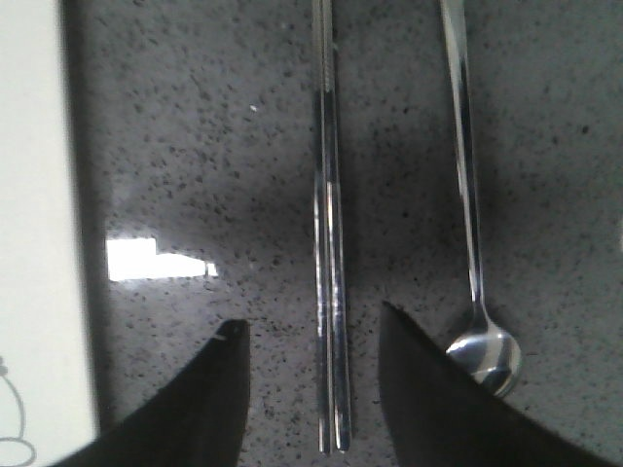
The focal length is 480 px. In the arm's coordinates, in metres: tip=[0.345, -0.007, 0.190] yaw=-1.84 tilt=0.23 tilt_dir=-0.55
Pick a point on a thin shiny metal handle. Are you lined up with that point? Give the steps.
Thin shiny metal handle: pixel (461, 96)
Going straight down, the gripper lands at: (306, 276)
Error right in the picture ≈ 0.062 m
Error up in the picture ≈ 0.068 m
Picture right, in the arm's axes = (cos(yaw), sin(yaw)) = (cos(-1.84), sin(-1.84)) = (-0.266, -0.964)
Picture up, in the arm's axes = (-sin(yaw), cos(yaw)) = (0.964, -0.266)
Move = error right × picture right + error up × picture up = 0.062 × (-0.266, -0.964) + 0.068 × (0.964, -0.266) = (0.049, -0.078) m
New position = tip + move = (0.345, -0.007) + (0.049, -0.078) = (0.394, -0.085) m
Distance to move = √(0.049² + (-0.078)²) = 0.092 m
Lined up (within 0.02 m)? 0.092 ≥ 0.02, so no
